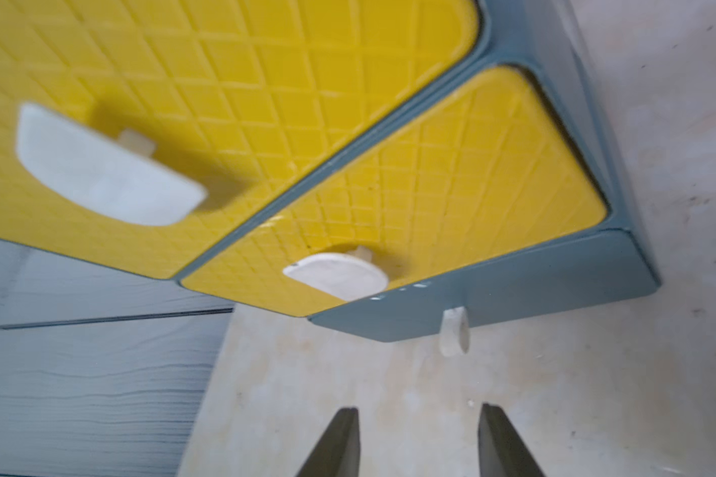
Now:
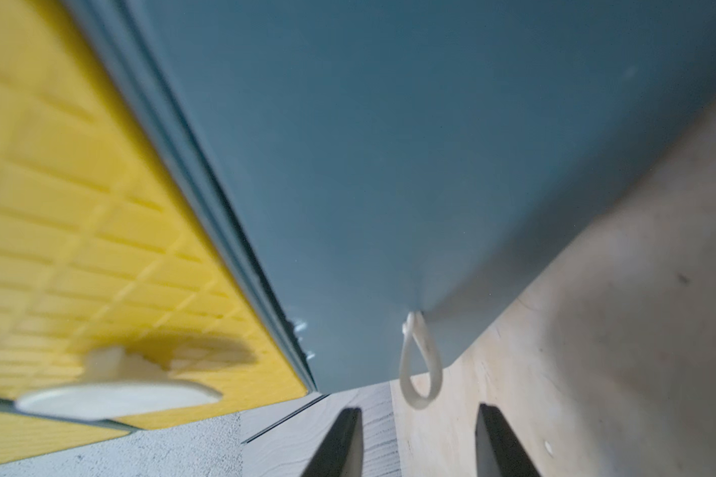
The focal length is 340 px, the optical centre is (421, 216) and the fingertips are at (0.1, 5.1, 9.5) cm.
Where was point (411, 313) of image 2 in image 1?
[462, 307]
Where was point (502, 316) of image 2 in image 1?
[476, 328]
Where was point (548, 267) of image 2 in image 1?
[522, 319]
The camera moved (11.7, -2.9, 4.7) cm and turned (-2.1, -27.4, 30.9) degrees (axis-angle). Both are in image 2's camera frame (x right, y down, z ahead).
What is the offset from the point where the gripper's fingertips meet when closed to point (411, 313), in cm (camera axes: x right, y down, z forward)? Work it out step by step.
In image 1: (462, 307)
Lens distortion: small
Corrected for the turn = (462, 307) rotated by (2.1, 27.4, -30.9) degrees = (695, 222)
Parallax in x = 695 - 411 = 284 px
Pixels from centre = 695 - 421 = 274 px
Depth = (focal length * move right - pixels from centre * move ahead) / parallax = (340 * 11.7 - 274 * 4.7) / 284 = (3978 - 1287.8) / 284 = 2690.2 / 284 = 9.5 cm
Right of the camera ~ -0.3 cm
Down from the camera ~ 2.5 cm
Offset = (right, down, depth) - fingertips = (-0.3, 2.5, 9.5) - (0.1, 5.1, 9.5) = (-0.4, -2.6, 0.0) cm
If I closed now, would that point be between the fingertips? no
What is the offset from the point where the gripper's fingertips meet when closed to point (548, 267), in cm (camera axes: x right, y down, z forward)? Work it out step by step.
In image 1: (522, 319)
Lens distortion: small
Corrected for the turn = (522, 319) rotated by (2.1, 27.4, -30.9) degrees = (795, 197)
Parallax in x = 795 - 548 = 247 px
Pixels from centre = 795 - 421 = 374 px
Depth = (focal length * move right - pixels from centre * move ahead) / parallax = (340 * 11.7 - 374 * 4.7) / 247 = (3978 - 1757.8) / 247 = 2220.2 / 247 = 9.0 cm
Right of the camera = (x - centre x) * depth / focal length = (548 - 421) * 9.0 / 340 = 3.4 cm
Down from the camera = (y - centre y) * depth / focal length = (267 - 216) * 9.0 / 340 = 1.4 cm
Offset = (right, down, depth) - fingertips = (3.4, 1.4, 9.0) - (0.1, 5.1, 9.5) = (3.3, -3.7, -0.5) cm
If I closed now, would that point be between the fingertips? no
